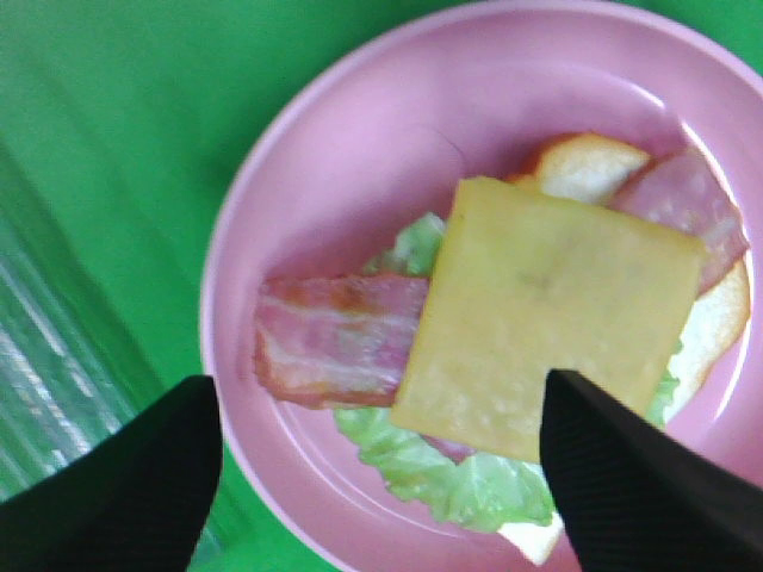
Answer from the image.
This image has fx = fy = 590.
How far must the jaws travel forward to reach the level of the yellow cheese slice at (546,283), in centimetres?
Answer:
6.6 cm
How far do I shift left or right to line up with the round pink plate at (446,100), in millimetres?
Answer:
right: 24 mm
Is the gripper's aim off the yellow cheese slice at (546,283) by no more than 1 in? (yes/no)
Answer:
no
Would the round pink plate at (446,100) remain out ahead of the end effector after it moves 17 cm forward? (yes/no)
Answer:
no
